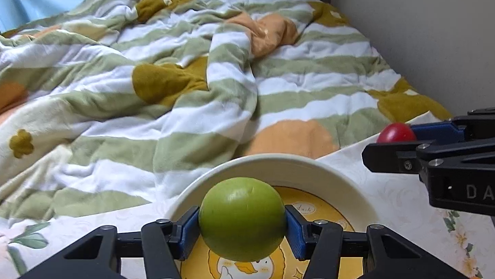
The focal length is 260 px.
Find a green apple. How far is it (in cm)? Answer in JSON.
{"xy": [241, 214], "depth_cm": 11.6}
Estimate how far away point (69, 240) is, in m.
0.191
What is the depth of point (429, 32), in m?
0.623
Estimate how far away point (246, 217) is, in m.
0.116
